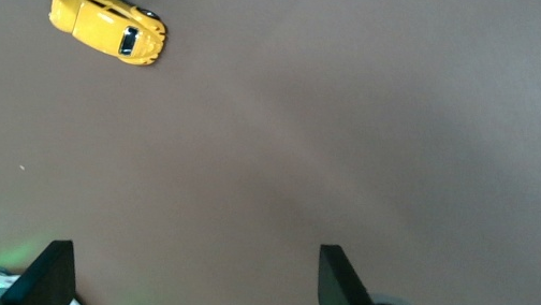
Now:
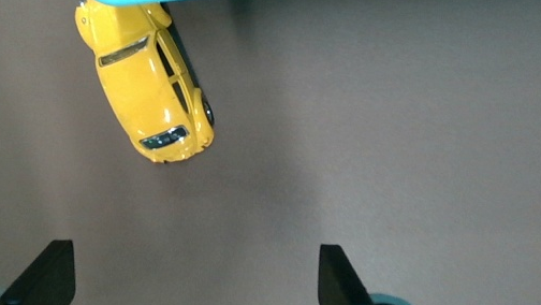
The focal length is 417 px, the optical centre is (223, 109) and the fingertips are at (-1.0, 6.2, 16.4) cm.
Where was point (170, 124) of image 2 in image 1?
[123, 30]
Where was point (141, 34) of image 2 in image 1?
[78, 0]
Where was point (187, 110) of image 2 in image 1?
[127, 17]
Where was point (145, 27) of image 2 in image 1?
out of view
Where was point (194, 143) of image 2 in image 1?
[151, 34]
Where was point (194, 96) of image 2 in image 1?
[131, 9]
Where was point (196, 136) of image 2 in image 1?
[146, 28]
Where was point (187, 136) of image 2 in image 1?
[139, 32]
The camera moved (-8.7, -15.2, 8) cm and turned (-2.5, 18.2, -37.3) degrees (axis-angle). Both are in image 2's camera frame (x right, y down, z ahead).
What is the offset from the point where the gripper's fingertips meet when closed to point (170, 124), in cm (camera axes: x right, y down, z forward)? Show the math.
Match in image 1: (123, 30)
Lens distortion: small
Without the rotation = (123, 30) rotated by (2.5, -18.2, 37.3) degrees = (62, -93)
Parallax in y = -93 - 124 = -217 px
Pixels from centre = -93 - 109 = -202 px
Depth = (focal length × move down - pixels from centre × move ahead) / parallax = (417 × (-15.2) - (-202) × 8) / (-217) = (-6338.4 - (-1616)) / (-217) = -4722.4 / (-217) = 21.8 cm
Right of the camera = (x - centre x) × depth / focal length = (170 - 223) × 21.8 / 417 = -2.8 cm
Down from the camera = (y - centre y) × depth / focal length = (124 - 109) × 21.8 / 417 = 0.8 cm
From the fingertips = (right, down, depth) - fingertips = (-2.8, 0.8, 21.8) - (-1.0, 6.2, 16.4) = (-1.8, -5.4, 5.4) cm
Would the fingertips close on that exact spot? no
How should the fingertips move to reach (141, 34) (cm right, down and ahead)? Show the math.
Match in image 1: (78, 0)
Lens distortion: small
Without the rotation = (78, 0) rotated by (2.5, -18.2, 37.3) degrees = (39, -158)
Parallax in y = -158 - 34 = -192 px
Pixels from centre = -158 - 109 = -267 px
Depth = (focal length × move down - pixels from centre × move ahead) / parallax = (417 × (-15.2) - (-267) × 8) / (-192) = (-6338.4 - (-2136)) / (-192) = -4202.4 / (-192) = 21.9 cm
Right of the camera = (x - centre x) × depth / focal length = (141 - 223) × 21.9 / 417 = -4.3 cm
Down from the camera = (y - centre y) × depth / focal length = (34 - 109) × 21.9 / 417 = -3.9 cm
From the fingertips = (right, down, depth) - fingertips = (-4.3, -3.9, 21.9) - (-1.0, 6.2, 16.4) = (-3.3, -10.1, 5.5) cm
Would the fingertips close on that exact spot? no
